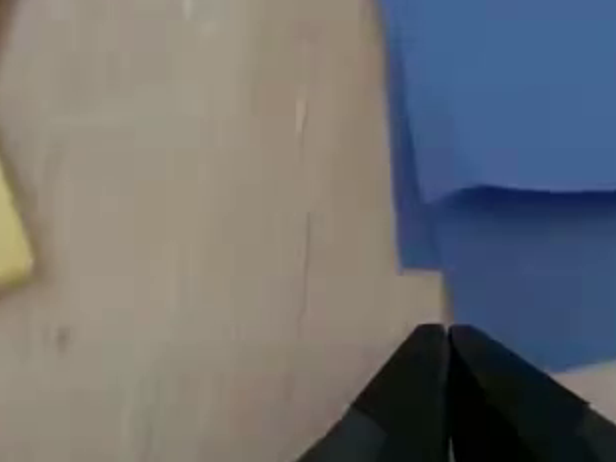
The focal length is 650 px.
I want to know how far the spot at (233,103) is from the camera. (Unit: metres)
0.124 metres.
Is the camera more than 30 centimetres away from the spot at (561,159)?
No.
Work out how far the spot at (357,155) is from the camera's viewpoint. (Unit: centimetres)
12.0 centimetres.
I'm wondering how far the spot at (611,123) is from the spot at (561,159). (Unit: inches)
0.5 inches.
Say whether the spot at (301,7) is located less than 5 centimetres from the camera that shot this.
No.
